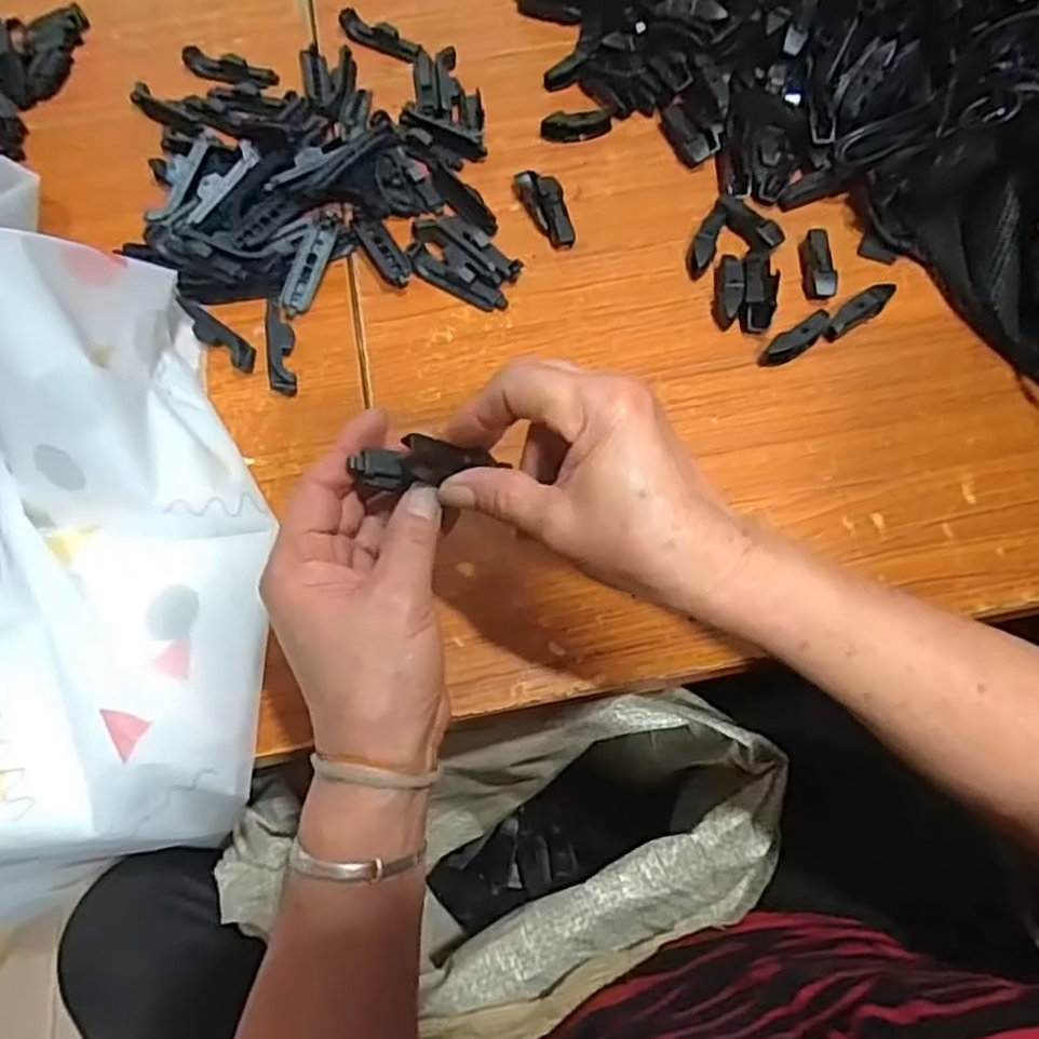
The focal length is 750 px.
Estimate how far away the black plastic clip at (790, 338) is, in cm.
47.5
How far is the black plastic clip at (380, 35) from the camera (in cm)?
59.5
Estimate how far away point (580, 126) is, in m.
0.547
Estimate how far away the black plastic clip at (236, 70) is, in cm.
58.5
